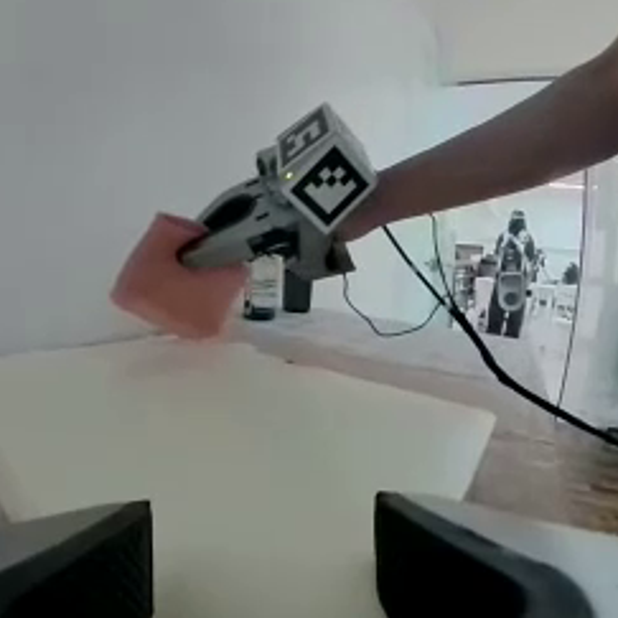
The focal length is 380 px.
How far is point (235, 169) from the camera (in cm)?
82.8
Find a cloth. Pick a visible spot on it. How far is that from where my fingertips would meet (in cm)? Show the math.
Where the fingertips would meet: at (296, 481), depth ≈ 11.0 cm
Cloth: at (171, 278), depth ≈ 37.0 cm
Ahead = object depth − fingertip depth = 37.0 − 11.0 = 26.0 cm
Right of the fingertips ≈ -10.5 cm
Down from the fingertips ≈ -8.0 cm
Total distance = √(ahead² + right² + down²) = √(26.0² + (-10.5)² + (-8.0)²) = 29.2 cm
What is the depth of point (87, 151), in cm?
55.9
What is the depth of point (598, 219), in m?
2.085
